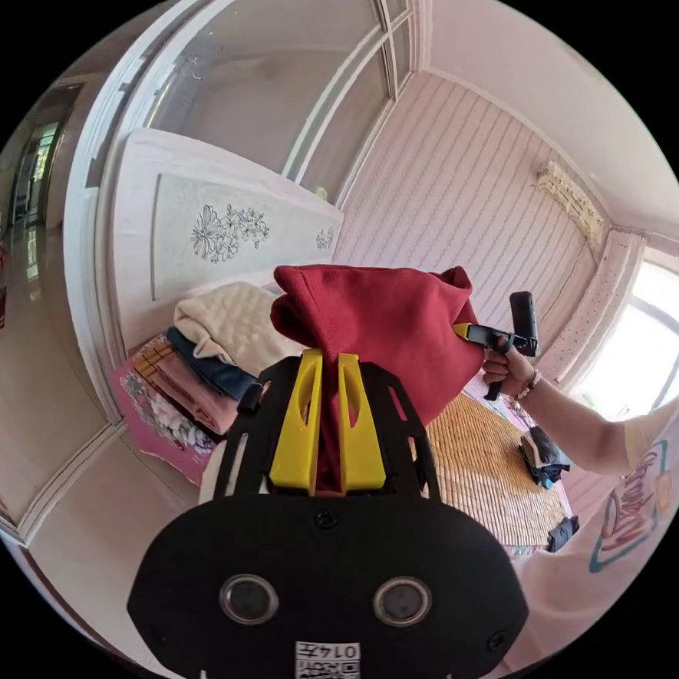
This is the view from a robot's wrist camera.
Would you say the point at (477,396) lies more than 0.59 m from where the camera is?
Yes
Straight-line distance, the point at (477,396) to the point at (344,243)?
1.81 m
Give the depth of the point at (196,222) relative to the camera.
0.47 m
From this vantage point, how far off is the point at (429,195)?
1.69 m
How do the point at (374,215) and the point at (283,436) compare, which is closer to the camera?
The point at (283,436)
What's the depth to the point at (344,243)?
2.08 m
The point at (380,178) closer than 0.76 m to the lens?
No
